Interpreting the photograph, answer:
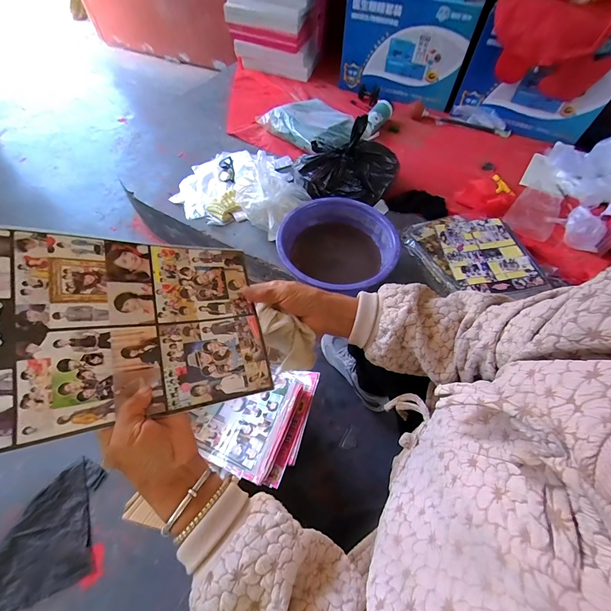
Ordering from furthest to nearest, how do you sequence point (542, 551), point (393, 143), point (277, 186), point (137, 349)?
point (393, 143) → point (277, 186) → point (137, 349) → point (542, 551)

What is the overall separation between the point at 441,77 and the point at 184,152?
1.04 metres

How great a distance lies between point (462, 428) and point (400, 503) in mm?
84

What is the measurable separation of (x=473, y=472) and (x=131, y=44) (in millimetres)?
2574

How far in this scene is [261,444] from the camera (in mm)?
552

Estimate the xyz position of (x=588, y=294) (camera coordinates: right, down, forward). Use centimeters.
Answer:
(20.0, -0.8, 21.8)

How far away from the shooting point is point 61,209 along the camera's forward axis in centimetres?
114.8

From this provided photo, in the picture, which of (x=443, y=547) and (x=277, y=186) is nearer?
(x=443, y=547)

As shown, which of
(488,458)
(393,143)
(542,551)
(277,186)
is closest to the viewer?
(542,551)

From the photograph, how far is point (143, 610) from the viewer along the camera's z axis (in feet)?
2.00

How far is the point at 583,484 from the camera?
0.441 feet

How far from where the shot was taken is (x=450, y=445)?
0.779 feet

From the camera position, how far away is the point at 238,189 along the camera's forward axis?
2.809 feet

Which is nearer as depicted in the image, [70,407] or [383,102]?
[70,407]

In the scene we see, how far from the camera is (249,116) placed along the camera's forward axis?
1288 mm

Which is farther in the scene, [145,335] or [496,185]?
[496,185]

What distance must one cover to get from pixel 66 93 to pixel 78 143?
56.1 cm

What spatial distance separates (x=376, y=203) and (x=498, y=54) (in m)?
0.85

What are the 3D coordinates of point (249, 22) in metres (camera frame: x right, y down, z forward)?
(-0.223, -1.134, 1.235)

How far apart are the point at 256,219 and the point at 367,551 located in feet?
2.50

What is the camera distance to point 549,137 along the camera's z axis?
120.9 cm

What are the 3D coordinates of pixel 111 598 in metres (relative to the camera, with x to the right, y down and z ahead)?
(-0.386, 0.581, 0.613)

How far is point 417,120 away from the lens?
1224 millimetres
